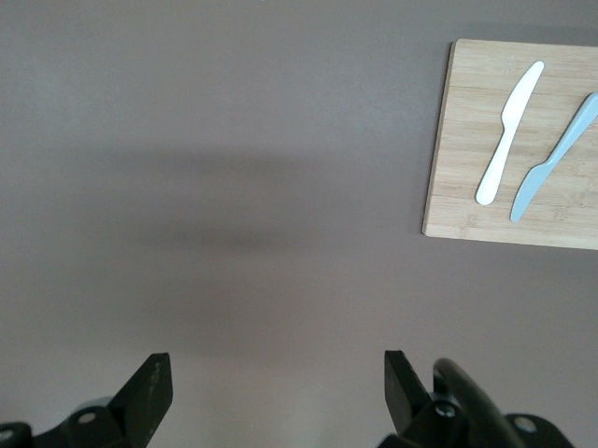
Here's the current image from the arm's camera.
tool-frame planar gripper move to the wooden cutting board seen at (484, 69) - 8.9 inches right, 8.3 inches up
the wooden cutting board seen at (484, 69) offset from the fingertips along pointing direction - 10.9 inches
